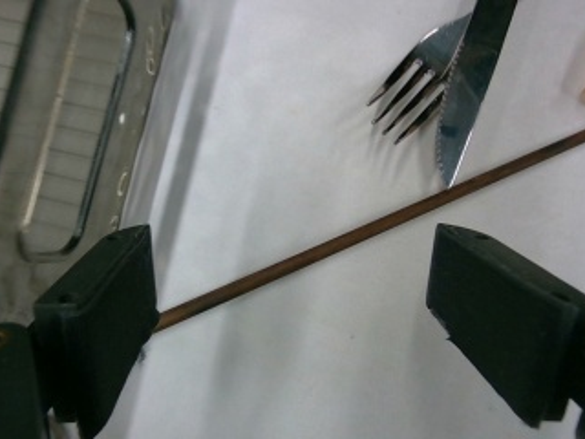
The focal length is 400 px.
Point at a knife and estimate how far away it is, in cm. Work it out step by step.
Location: (478, 53)
Opposite edges: (448, 82), (484, 95)
Apparent size = √((484 - 448)² + (95 - 82)²) = 38 px
Actual size ≈ 1.4 cm
Distance from the camera = focal length · actual size / apparent size = 400 · 1.4 / 38 = 14.7 cm
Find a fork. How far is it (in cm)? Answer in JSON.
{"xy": [430, 57], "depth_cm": 15.7}
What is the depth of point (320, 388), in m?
0.153
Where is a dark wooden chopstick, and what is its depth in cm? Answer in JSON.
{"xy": [256, 278], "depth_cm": 15.7}
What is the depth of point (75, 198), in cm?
12.6
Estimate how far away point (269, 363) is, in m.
0.155
